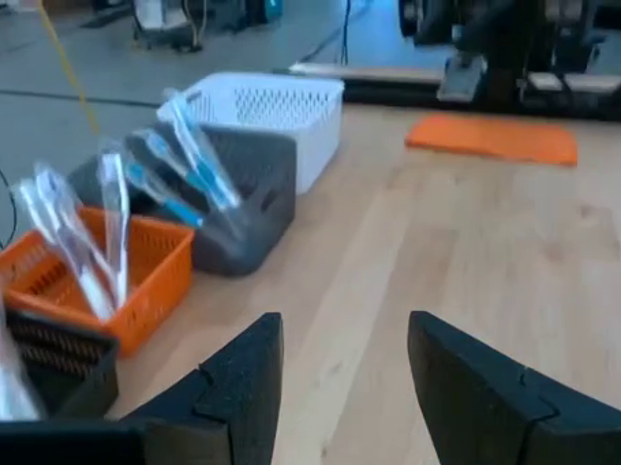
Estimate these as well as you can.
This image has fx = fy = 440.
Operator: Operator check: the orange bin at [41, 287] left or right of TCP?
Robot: Left!
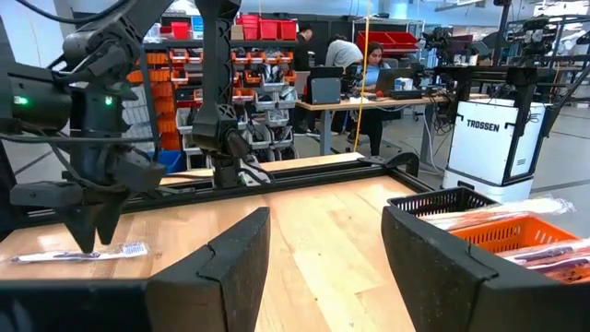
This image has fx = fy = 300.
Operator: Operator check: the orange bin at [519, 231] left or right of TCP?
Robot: Right!
